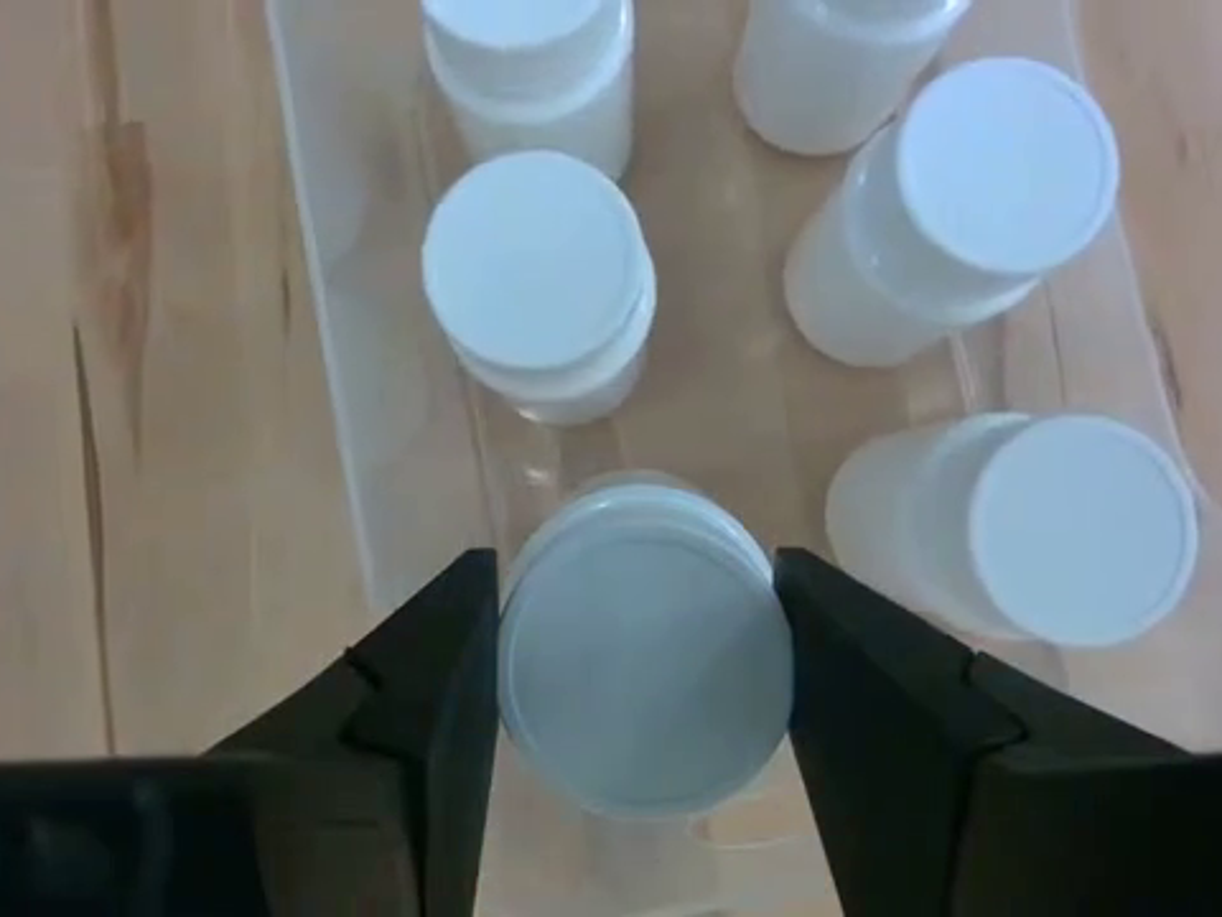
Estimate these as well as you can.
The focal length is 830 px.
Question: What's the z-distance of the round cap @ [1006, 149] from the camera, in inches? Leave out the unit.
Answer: 5.1

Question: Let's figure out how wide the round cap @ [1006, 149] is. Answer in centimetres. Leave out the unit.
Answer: 3.5

